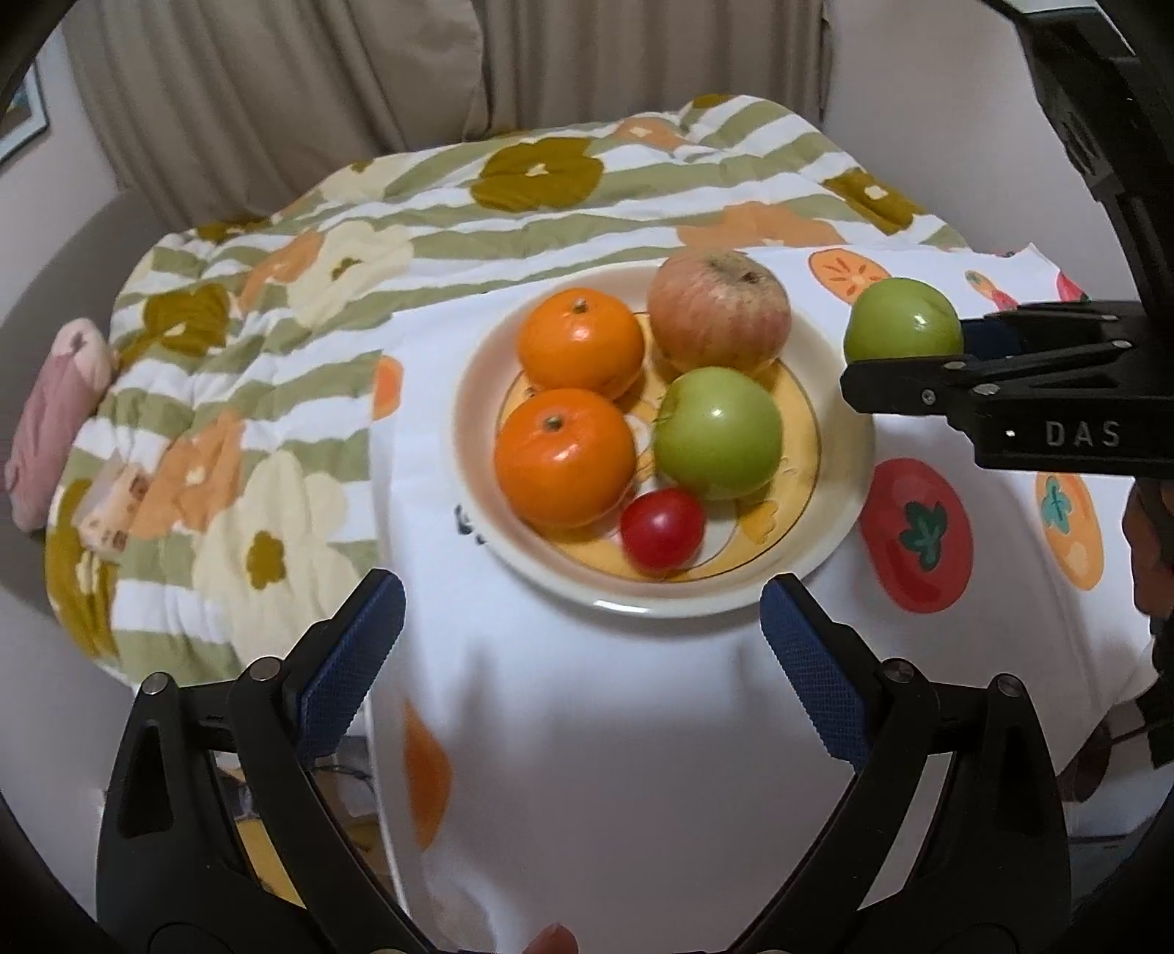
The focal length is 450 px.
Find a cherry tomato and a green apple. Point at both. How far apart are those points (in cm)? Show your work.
Cherry tomato: at (662, 525), depth ≈ 16.4 cm
Green apple: at (719, 425), depth ≈ 16.1 cm
Offset across the image ≈ 4.2 cm
Depth offset = 16.4 - 16.1 = 0.3 cm
Total distance = √(offset across the image² + depth offset²) = √(4.2² + 0.3²) = 4.2 cm
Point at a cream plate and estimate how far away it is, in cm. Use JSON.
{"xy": [792, 525], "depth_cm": 18.1}
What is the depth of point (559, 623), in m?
0.18
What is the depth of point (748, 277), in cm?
19.0
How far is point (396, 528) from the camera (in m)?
0.20
